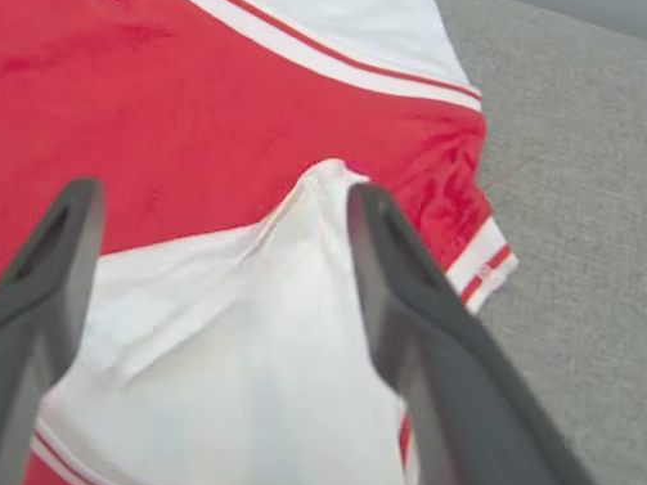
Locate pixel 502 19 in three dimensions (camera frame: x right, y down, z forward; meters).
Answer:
(0.087, -0.108, 0.308)

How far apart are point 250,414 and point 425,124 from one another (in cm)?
13.1

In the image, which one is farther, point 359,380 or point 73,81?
point 73,81

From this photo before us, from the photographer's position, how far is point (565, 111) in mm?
280

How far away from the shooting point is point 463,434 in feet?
0.236

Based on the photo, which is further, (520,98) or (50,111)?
(520,98)

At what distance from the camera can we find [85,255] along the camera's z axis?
9.0 centimetres

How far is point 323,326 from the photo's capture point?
0.211 m

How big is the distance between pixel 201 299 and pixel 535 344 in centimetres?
11.6

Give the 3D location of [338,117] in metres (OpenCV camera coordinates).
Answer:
(0.006, -0.051, 0.256)

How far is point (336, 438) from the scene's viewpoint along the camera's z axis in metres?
0.199

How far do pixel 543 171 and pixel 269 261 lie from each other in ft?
0.396

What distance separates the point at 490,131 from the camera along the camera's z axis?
0.880 feet

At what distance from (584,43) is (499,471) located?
0.948 ft

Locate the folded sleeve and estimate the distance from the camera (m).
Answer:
(236, 351), 0.206 m

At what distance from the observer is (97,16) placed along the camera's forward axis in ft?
0.824

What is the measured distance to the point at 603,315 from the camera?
0.241m

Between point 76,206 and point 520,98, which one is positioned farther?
point 520,98
